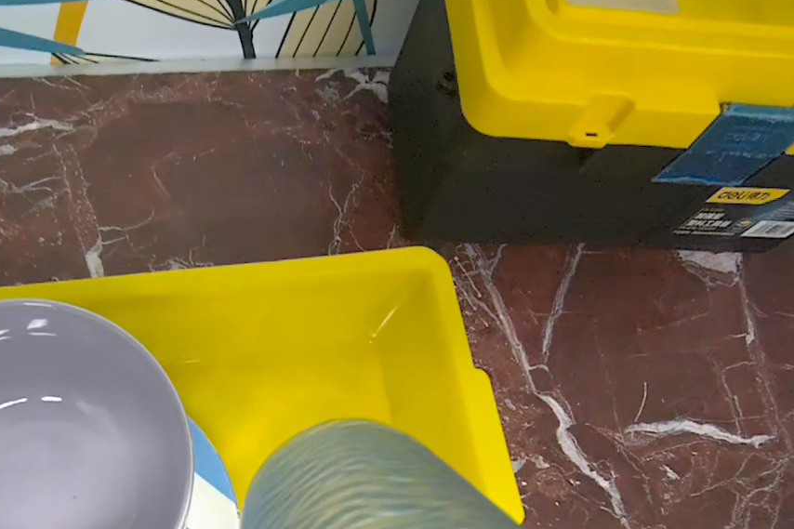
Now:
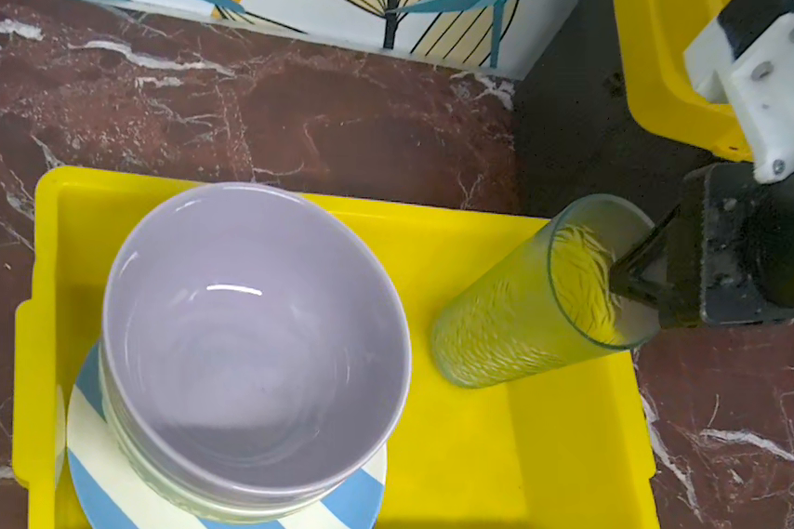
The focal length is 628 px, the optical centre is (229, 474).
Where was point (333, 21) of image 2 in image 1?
[184, 42]
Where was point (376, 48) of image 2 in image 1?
[234, 62]
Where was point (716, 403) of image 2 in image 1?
[643, 393]
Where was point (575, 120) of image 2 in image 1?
[429, 119]
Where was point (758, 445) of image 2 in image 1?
[696, 433]
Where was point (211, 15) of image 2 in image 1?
[50, 64]
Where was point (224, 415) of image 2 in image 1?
out of view
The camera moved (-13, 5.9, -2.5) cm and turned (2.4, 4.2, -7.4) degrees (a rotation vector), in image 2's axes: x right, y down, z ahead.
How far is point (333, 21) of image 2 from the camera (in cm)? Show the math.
In image 1: (184, 42)
Lens distortion: small, but non-square pixels can throw off triangulation
Depth by eye ≈ 55.8 cm
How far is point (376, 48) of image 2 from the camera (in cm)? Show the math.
In image 1: (234, 62)
Lens distortion: small, but non-square pixels can throw off triangulation
Depth by eye ≈ 58.3 cm
